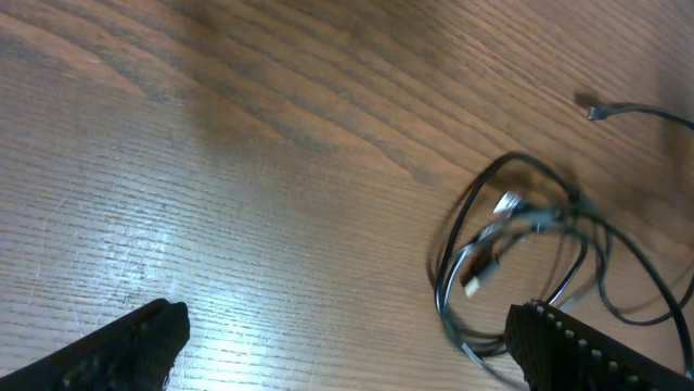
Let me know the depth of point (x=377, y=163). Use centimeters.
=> Roughly 22.5 centimeters.
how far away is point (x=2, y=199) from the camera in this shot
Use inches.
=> 6.6 inches.
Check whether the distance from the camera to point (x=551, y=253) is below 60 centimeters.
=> yes
